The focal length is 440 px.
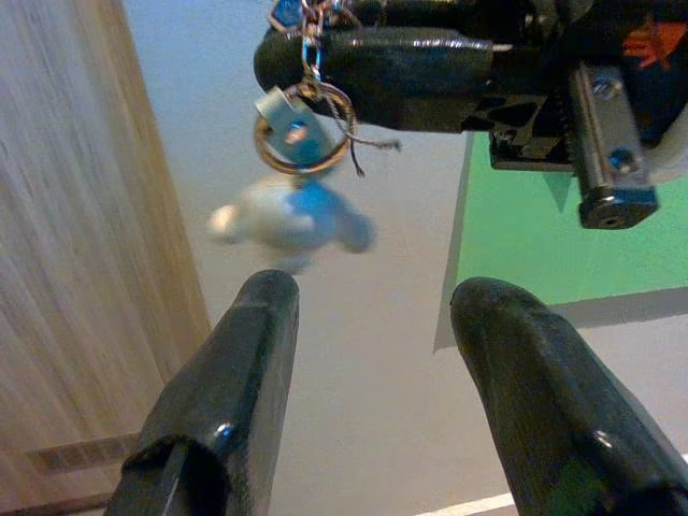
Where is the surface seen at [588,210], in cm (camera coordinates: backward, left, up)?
(-9.4, -5.1, 1.0)

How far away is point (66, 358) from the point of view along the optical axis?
694 millimetres

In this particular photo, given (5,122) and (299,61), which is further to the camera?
(5,122)

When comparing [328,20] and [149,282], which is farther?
[149,282]

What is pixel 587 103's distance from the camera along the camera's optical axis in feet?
0.320

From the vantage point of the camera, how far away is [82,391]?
73.5 cm

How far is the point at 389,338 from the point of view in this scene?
1.759 feet

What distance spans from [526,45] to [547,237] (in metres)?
0.409

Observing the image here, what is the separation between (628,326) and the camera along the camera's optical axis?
1.954ft

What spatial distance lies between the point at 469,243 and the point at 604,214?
1.268ft

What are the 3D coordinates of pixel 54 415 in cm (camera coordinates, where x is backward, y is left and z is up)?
(-75.3, 51.0, -27.2)

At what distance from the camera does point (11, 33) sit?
468 millimetres

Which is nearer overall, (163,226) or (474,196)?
(474,196)

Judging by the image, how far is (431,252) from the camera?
1.563 feet

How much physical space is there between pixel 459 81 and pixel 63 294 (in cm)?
69.8

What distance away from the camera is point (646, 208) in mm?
92

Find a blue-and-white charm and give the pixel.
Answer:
[294, 217]

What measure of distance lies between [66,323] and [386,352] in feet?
1.610
